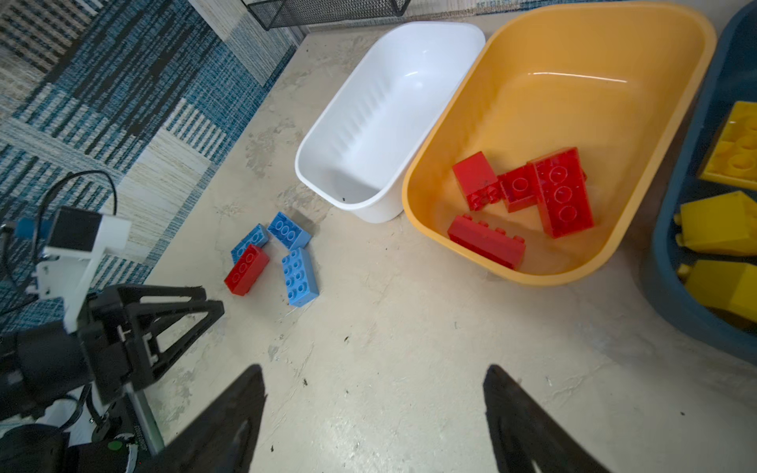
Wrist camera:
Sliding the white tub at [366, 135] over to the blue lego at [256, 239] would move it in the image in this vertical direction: down.
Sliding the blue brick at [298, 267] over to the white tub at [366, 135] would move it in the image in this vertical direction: up.
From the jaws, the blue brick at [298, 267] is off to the left as seen in the photo.
